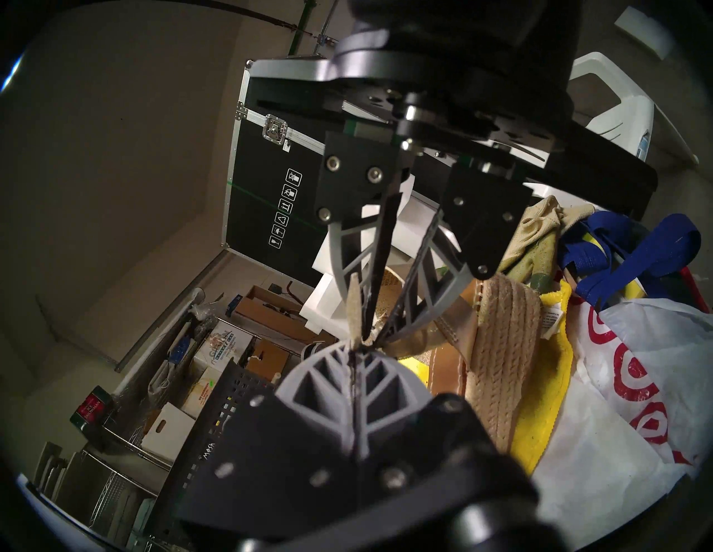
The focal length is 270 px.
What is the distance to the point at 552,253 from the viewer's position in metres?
0.245

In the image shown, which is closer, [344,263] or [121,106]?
[344,263]

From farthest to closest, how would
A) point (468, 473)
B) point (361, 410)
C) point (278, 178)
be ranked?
point (278, 178) → point (361, 410) → point (468, 473)

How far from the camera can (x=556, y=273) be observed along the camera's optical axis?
9.63 inches

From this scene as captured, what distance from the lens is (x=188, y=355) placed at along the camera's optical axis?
80.56 inches

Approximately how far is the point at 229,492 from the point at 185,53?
10.697 ft

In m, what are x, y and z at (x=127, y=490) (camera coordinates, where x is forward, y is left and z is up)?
(1.259, 1.453, -1.385)

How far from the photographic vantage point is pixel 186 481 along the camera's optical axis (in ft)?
1.693

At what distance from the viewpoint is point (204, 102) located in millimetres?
2627

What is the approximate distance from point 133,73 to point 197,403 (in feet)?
8.587

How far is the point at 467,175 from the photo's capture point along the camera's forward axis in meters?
0.080

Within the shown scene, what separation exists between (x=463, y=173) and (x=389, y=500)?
8.4cm

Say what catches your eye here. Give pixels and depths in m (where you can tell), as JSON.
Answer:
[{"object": "yellow cloth", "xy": [547, 386], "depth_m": 0.179}, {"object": "thin strap", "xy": [353, 304], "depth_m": 0.115}, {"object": "white bag", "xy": [636, 386]}, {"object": "shoe", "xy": [501, 347], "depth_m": 0.177}]

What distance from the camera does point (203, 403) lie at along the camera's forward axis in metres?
1.833

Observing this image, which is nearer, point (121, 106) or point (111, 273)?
point (121, 106)

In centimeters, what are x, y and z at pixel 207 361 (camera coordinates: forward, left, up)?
(203.7, 117.3, -69.7)

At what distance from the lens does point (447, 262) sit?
0.330 feet

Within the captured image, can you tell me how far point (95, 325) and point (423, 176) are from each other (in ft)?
9.638
